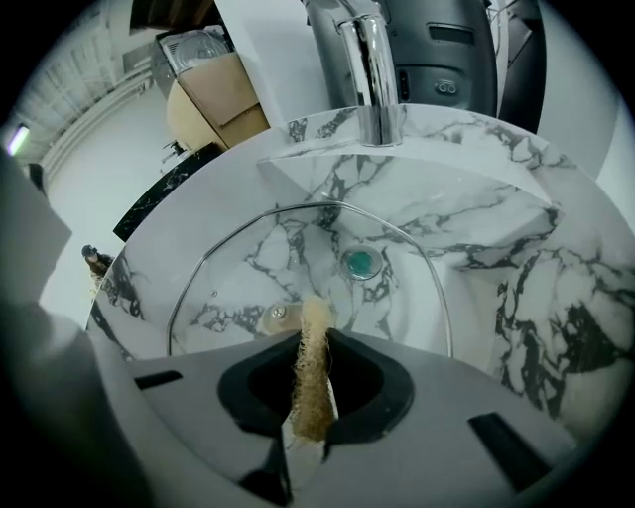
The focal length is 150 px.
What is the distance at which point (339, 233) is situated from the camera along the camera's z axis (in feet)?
0.822

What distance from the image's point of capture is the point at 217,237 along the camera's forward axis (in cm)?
21.9

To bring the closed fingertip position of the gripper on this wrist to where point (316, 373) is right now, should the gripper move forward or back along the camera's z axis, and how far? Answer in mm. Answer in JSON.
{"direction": "back", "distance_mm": 21}

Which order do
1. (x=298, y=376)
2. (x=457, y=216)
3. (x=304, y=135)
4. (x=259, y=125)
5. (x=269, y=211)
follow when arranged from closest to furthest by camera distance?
(x=298, y=376), (x=457, y=216), (x=304, y=135), (x=269, y=211), (x=259, y=125)

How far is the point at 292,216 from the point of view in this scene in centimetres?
30.5

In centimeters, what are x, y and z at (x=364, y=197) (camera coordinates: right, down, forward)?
(5.5, -6.9, 17.0)

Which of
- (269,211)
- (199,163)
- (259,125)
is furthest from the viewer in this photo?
(259,125)

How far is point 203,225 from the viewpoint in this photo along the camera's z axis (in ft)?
0.637

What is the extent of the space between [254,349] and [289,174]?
0.730 ft

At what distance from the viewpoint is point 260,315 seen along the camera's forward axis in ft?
0.634

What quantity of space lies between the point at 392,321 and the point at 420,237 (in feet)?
0.347

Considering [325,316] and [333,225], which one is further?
[333,225]

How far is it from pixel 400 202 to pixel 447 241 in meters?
0.073

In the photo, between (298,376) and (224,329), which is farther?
(224,329)

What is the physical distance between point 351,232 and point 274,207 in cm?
16.8

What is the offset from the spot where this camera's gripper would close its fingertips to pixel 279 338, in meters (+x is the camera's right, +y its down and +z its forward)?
(-0.018, 0.000, -0.020)

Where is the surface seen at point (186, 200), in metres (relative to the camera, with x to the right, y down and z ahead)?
(-0.185, -0.076, 0.161)

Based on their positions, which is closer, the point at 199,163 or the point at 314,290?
the point at 314,290

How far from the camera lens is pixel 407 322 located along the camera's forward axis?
143 mm

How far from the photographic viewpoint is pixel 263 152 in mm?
227

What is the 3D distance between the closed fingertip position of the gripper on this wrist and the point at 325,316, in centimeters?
1.4

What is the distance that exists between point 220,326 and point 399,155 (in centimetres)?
31.0

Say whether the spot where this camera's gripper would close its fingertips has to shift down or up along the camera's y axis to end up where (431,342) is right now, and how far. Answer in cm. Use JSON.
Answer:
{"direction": "down", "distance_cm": 3.9}

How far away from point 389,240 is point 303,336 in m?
0.170

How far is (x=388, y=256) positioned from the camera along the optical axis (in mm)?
200

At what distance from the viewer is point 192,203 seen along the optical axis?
0.560 feet

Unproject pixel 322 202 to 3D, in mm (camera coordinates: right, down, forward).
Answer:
(5, -77, 213)
